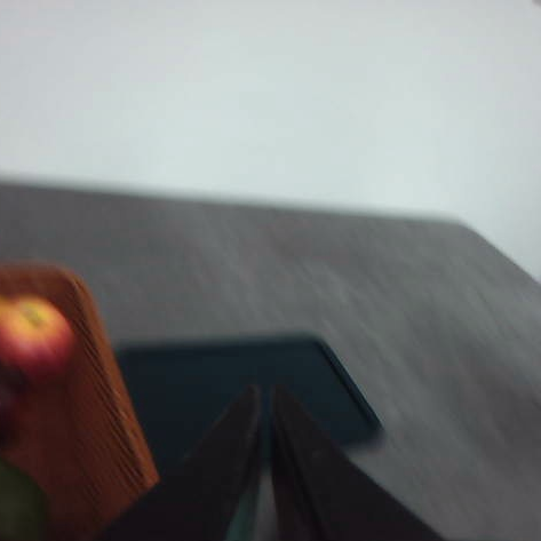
how much sideways and how much vertical for the gripper to target the basket at (104,422)
Use a full sentence.
Answer:
Before approaching the basket at (104,422), the arm must first move 12.3 centimetres left and 17.3 centimetres down.
Operator check: the dark tray at (189,389) left or right of TCP? Use a full sentence.
Answer:
For alignment with the dark tray at (189,389), the direction of travel is left.
Camera-to-basket at (104,422) range? Use a full sentence.
Answer:
The depth of the basket at (104,422) is 39.6 centimetres.
